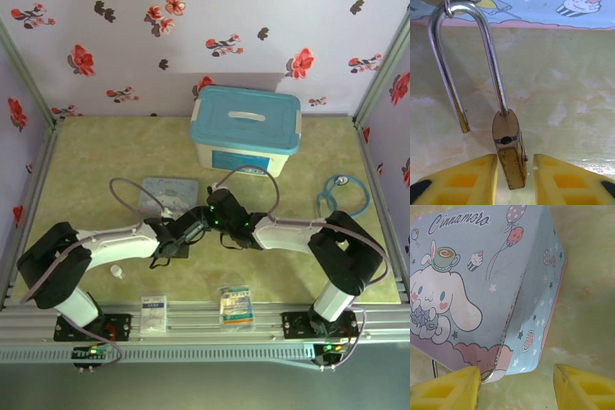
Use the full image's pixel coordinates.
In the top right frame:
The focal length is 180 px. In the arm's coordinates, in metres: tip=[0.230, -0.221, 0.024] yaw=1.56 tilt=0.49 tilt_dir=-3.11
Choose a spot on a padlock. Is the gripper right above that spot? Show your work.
Padlock: pixel (512, 157)
Where the gripper would land: (515, 151)
Gap right in the image ≈ -0.001 m
Gap up in the image ≈ 0.002 m
Image right, in the arm's axes = (cos(yaw), sin(yaw)) = (cos(1.56), sin(1.56)) = (0.011, 1.000)
Image up, in the arm's axes = (-sin(yaw), cos(yaw)) = (-1.000, 0.011)
Move = gap right × image right + gap up × image up = -0.001 × (0.011, 1.000) + 0.002 × (-1.000, 0.011) = (-0.002, -0.001) m
Target = tip + move = (0.230, -0.221) + (-0.002, -0.001) = (0.228, -0.222) m
Length of the move = √((-0.002)² + (-0.001)²) = 0.002 m
Lined up (within 0.02 m)? 0.002 < 0.02, so yes
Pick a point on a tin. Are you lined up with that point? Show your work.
Tin: pixel (558, 3)
Where the gripper would land: (515, 151)
Gap right in the image ≈ 0.017 m
Gap up in the image ≈ 0.068 m
Image right, in the arm's axes = (cos(yaw), sin(yaw)) = (cos(1.56), sin(1.56)) = (0.011, 1.000)
Image up, in the arm's axes = (-sin(yaw), cos(yaw)) = (-1.000, 0.011)
Move = gap right × image right + gap up × image up = 0.017 × (0.011, 1.000) + 0.068 × (-1.000, 0.011) = (-0.068, 0.018) m
Target = tip + move = (0.230, -0.221) + (-0.068, 0.018) = (0.162, -0.203) m
Length of the move = √((-0.068)² + 0.018²) = 0.070 m
Lined up (within 0.02 m)? 0.070 ≥ 0.02, so no
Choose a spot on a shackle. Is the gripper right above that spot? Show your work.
Shackle: pixel (454, 60)
Where the gripper would land: (515, 151)
Gap right in the image ≈ -0.038 m
Gap up in the image ≈ 0.051 m
Image right, in the arm's axes = (cos(yaw), sin(yaw)) = (cos(1.56), sin(1.56)) = (0.011, 1.000)
Image up, in the arm's axes = (-sin(yaw), cos(yaw)) = (-1.000, 0.011)
Move = gap right × image right + gap up × image up = -0.038 × (0.011, 1.000) + 0.051 × (-1.000, 0.011) = (-0.051, -0.037) m
Target = tip + move = (0.230, -0.221) + (-0.051, -0.037) = (0.179, -0.258) m
Length of the move = √((-0.051)² + (-0.037)²) = 0.063 m
Lined up (within 0.02 m)? 0.063 ≥ 0.02, so no
